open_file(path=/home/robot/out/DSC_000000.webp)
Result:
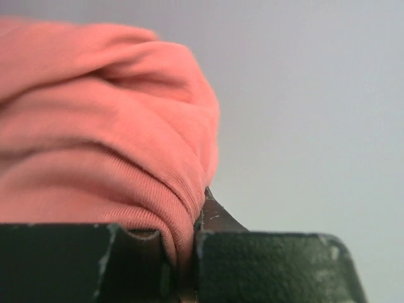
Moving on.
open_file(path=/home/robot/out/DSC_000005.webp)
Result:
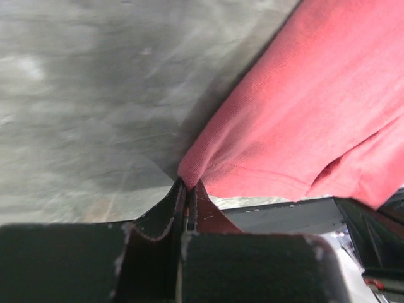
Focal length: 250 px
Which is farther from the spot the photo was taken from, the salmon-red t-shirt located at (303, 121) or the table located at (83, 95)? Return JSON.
{"value": "salmon-red t-shirt"}
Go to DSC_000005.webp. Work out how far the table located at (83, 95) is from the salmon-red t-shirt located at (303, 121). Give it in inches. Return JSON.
{"value_in": 4.5}
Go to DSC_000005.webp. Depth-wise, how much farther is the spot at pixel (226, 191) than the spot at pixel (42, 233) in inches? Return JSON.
{"value_in": 5.6}
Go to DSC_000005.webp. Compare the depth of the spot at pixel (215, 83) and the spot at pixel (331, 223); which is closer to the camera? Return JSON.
{"value": "spot at pixel (215, 83)"}
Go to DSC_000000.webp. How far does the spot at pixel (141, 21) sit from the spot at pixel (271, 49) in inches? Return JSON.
{"value_in": 6.4}
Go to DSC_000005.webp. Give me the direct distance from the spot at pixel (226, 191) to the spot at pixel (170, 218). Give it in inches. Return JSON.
{"value_in": 3.7}
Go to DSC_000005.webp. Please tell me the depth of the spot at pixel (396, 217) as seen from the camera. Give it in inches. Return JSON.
{"value_in": 9.0}
